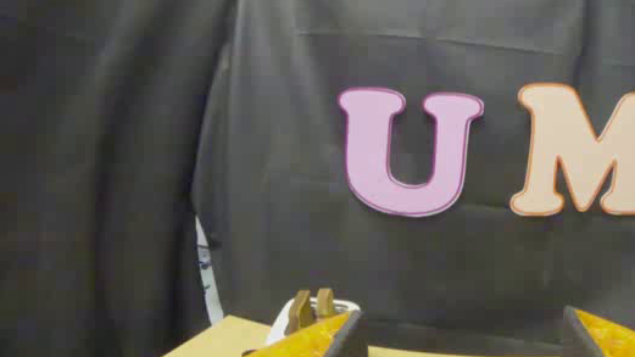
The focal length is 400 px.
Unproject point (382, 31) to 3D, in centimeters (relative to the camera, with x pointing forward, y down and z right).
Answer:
(94.6, -42.6, 14.2)

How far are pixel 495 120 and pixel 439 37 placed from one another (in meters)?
0.279

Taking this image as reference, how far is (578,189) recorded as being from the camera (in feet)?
2.584

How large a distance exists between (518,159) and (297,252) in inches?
24.36

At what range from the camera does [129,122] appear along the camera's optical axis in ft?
3.040

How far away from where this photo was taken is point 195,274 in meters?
1.107

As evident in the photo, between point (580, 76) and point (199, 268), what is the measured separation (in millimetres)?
1193

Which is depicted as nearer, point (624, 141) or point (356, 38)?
point (624, 141)

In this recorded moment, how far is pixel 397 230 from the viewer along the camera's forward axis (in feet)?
3.106

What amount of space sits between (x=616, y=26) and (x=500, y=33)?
325 mm

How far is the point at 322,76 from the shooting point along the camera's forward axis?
3.265 ft

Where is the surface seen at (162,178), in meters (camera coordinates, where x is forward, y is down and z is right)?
(1.013, 0.005, -0.421)

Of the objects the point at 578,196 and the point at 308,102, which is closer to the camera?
the point at 578,196

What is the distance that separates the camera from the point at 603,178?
0.764 m

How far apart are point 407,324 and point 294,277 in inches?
12.80

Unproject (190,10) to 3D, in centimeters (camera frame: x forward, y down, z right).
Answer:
(99.1, -50.2, -39.6)

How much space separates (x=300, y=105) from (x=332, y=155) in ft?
0.550

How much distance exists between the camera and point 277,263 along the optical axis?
1060 mm

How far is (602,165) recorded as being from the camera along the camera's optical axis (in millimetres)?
764

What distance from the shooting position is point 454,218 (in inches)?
35.36

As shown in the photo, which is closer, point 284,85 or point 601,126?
point 601,126
